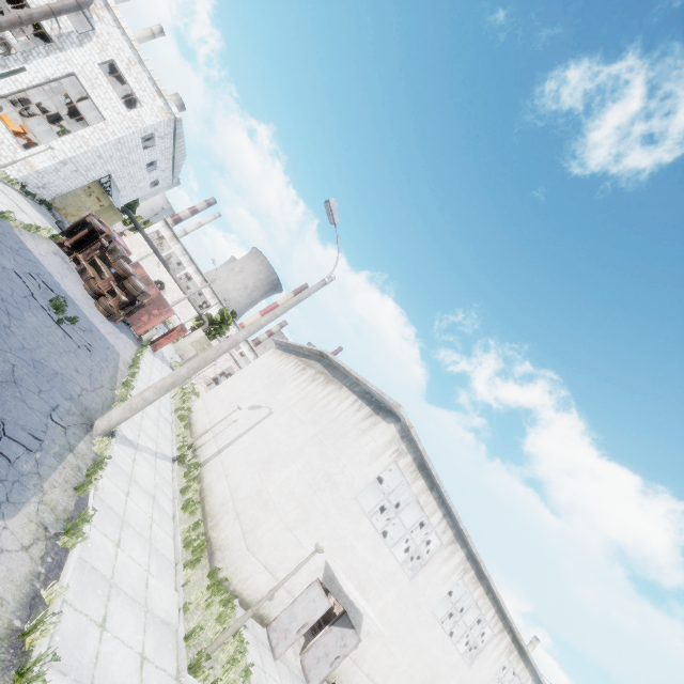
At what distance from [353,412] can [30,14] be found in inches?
1116

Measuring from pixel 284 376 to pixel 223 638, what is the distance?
557 inches

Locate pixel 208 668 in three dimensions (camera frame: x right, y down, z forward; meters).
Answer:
(-2.83, 6.94, 7.27)

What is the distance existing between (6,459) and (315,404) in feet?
37.4

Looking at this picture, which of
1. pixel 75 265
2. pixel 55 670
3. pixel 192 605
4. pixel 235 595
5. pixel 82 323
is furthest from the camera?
pixel 75 265

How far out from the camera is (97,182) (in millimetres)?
28016

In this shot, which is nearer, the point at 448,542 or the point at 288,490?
the point at 288,490

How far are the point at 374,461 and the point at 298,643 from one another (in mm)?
7997

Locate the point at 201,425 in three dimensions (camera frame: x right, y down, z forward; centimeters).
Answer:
(-853, 509, 2075)

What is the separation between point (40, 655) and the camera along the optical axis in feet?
13.8

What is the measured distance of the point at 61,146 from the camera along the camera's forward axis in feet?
70.9

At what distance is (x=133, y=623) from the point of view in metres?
6.41

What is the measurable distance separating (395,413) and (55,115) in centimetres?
4509

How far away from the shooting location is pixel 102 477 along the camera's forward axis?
27.1ft

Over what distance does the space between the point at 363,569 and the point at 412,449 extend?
496 centimetres

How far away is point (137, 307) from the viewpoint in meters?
21.4

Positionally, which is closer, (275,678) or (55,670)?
(55,670)

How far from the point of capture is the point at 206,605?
29.9 feet

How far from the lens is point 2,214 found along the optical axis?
14.9 metres

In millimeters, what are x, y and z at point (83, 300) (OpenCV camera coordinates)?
(-13997, -2231, 18547)

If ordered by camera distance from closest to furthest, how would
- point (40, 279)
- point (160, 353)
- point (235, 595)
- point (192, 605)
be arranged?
point (192, 605), point (235, 595), point (40, 279), point (160, 353)

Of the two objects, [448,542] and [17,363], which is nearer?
[17,363]

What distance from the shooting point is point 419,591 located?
1487 cm
